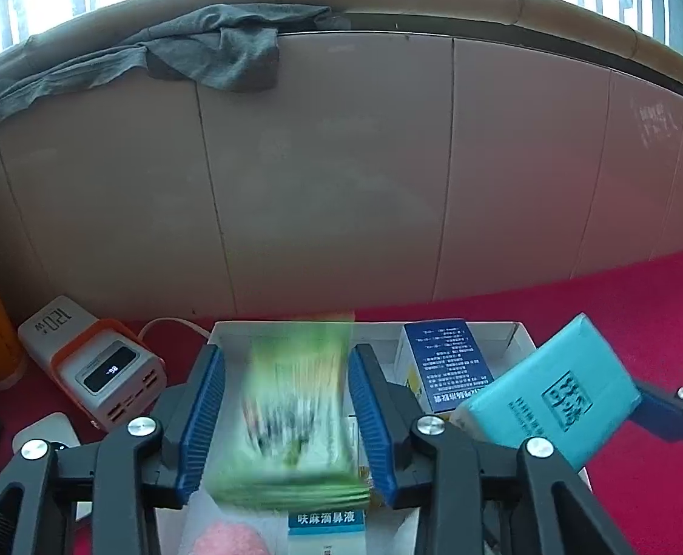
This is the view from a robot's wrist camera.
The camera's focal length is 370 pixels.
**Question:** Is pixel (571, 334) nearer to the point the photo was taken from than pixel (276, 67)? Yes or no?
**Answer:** yes

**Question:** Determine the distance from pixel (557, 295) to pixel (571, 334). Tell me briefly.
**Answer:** Straight line: 11.7 inches.

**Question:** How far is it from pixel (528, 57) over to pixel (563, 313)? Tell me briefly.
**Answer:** ~10.2 inches

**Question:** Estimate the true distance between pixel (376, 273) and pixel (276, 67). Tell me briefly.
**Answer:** Straight line: 7.9 inches.

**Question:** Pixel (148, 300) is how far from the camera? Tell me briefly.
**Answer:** Around 12.8 inches.

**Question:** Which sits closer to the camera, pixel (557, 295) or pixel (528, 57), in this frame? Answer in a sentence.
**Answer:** Pixel (528, 57) is nearer.

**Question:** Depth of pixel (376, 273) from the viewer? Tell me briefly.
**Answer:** Maybe 13.7 inches.

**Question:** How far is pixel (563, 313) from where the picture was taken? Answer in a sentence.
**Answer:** That's 14.0 inches.

